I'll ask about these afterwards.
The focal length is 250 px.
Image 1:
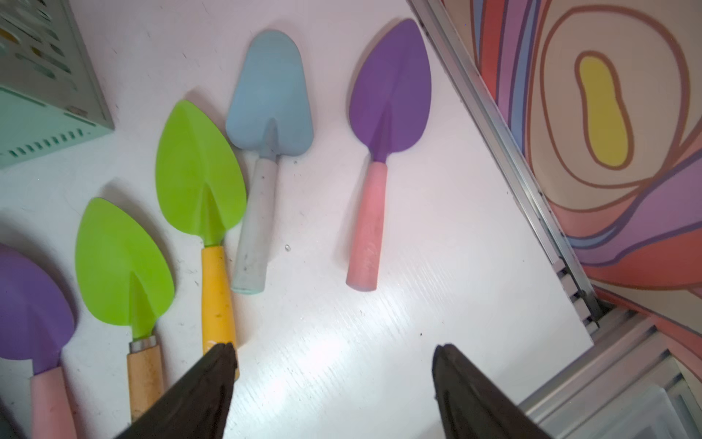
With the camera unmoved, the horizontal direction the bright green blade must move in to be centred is right.
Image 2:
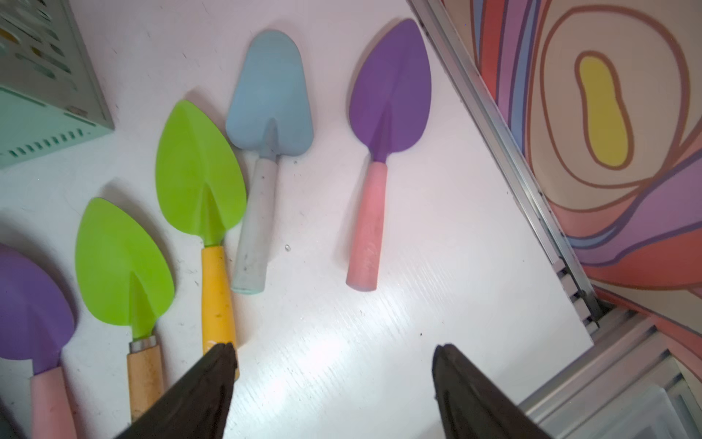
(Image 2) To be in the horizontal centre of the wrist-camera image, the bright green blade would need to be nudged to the right.
